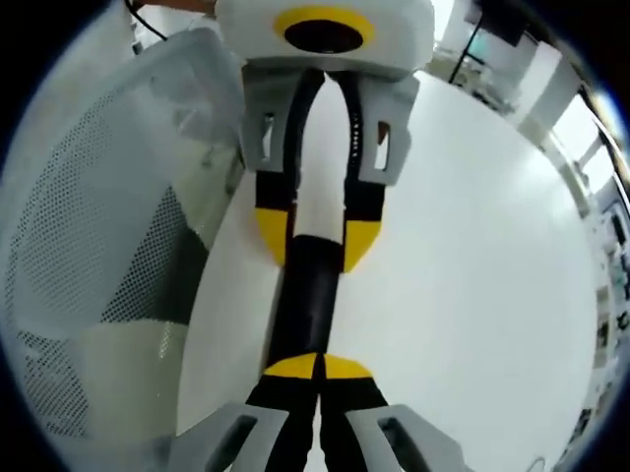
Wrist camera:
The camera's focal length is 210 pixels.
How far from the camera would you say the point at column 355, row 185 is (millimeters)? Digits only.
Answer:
110
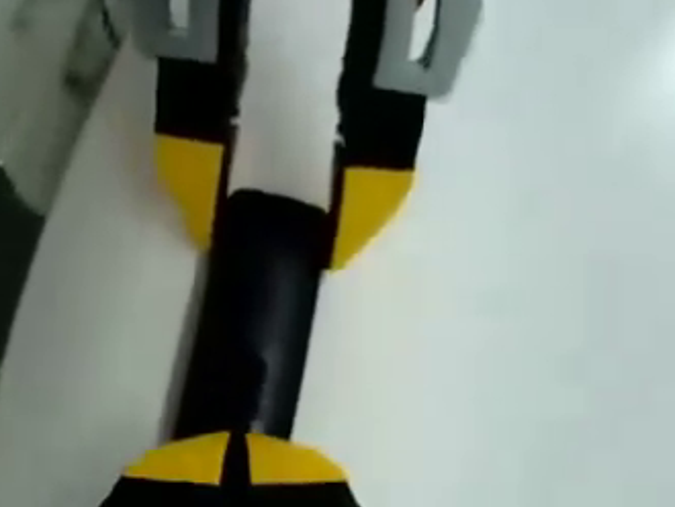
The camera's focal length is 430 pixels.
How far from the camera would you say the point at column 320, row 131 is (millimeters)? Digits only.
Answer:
177
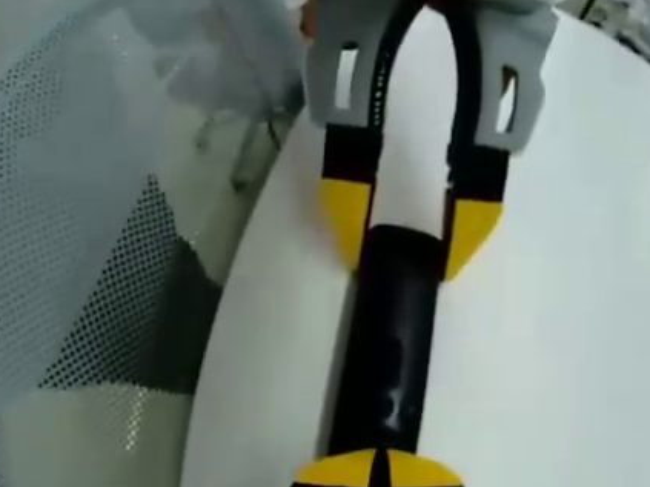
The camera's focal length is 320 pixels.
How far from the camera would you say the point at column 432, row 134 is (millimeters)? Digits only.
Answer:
205
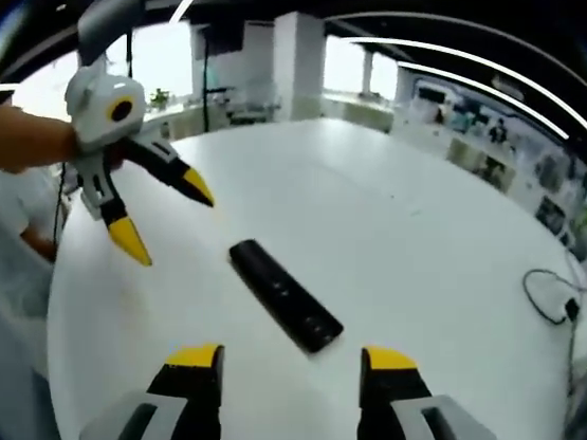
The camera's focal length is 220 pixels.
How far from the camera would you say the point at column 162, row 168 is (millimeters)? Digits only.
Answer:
208
